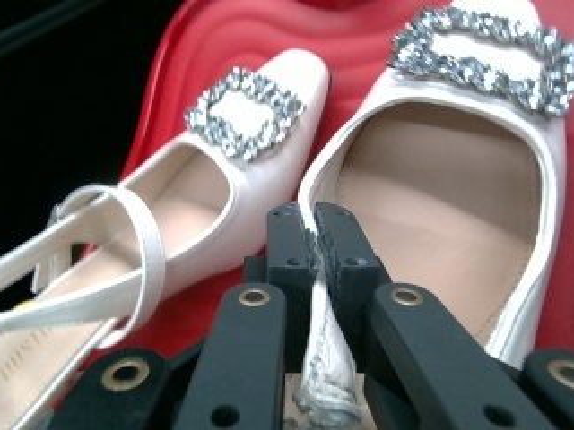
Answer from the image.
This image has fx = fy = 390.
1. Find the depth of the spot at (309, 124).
Roughly 17.3 cm.
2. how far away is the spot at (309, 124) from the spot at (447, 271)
Roughly 8.3 cm in a straight line.
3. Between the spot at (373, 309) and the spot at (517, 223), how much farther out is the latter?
The spot at (517, 223) is 5.6 cm farther back.
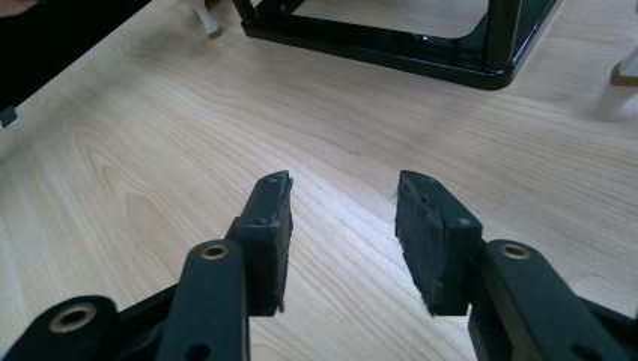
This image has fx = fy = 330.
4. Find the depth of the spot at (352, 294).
Roughly 17.1 cm.
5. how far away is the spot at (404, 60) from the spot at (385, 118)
Roughly 4.9 cm in a straight line.
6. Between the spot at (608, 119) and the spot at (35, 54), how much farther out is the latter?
The spot at (35, 54) is 28.8 cm farther back.
